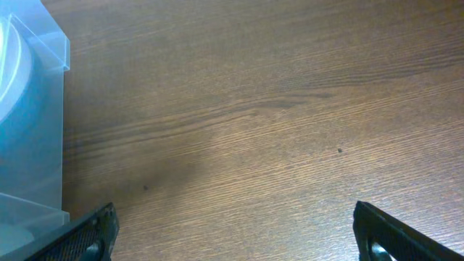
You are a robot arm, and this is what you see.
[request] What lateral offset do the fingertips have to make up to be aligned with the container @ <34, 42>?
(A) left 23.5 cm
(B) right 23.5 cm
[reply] A
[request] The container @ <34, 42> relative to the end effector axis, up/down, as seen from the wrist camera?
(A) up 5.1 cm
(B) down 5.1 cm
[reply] A
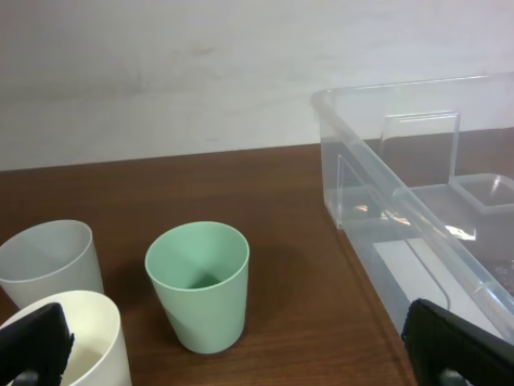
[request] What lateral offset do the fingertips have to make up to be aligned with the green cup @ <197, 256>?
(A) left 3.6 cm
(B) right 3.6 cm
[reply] A
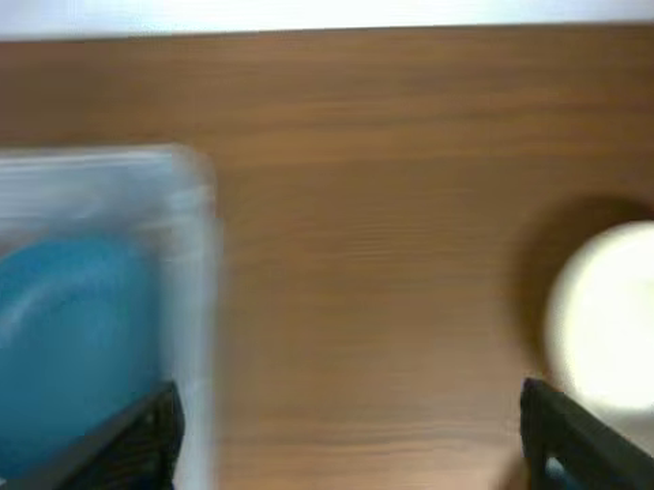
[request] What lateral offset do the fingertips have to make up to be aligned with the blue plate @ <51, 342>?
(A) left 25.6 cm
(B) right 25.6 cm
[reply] A
